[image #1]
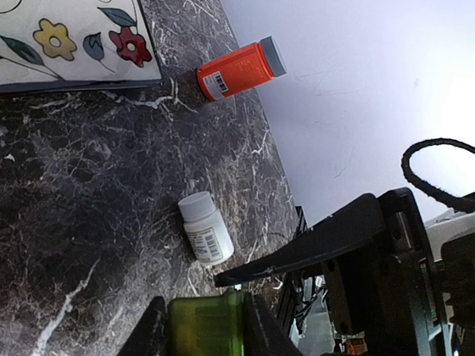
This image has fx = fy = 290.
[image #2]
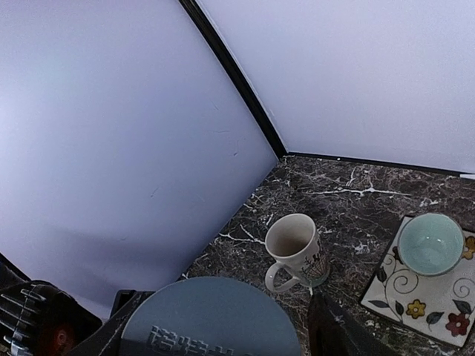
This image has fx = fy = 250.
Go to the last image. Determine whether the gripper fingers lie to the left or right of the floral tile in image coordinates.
Left.
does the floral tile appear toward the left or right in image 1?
Left.
